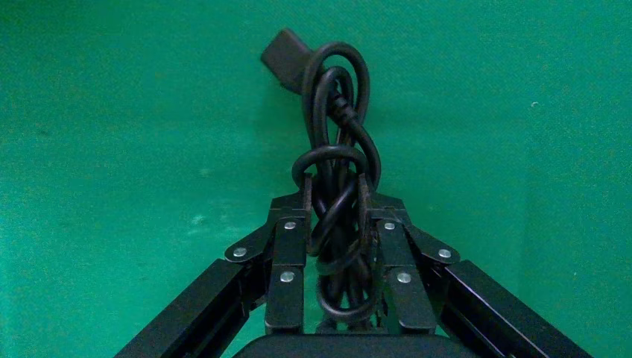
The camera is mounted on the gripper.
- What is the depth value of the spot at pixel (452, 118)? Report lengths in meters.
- 0.190 meters
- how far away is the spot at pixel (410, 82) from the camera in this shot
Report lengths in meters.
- 0.188 meters
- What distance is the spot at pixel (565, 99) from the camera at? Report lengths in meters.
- 0.186 meters
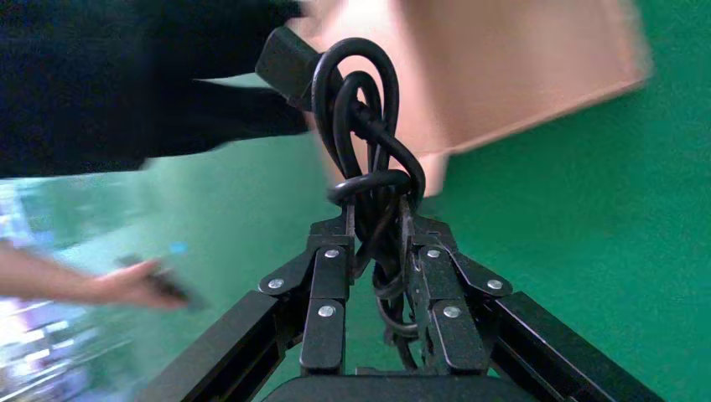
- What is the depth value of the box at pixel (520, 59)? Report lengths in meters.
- 0.372 meters
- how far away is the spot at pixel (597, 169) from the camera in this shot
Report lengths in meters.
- 0.355 meters
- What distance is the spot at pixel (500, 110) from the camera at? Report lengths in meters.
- 0.390 meters
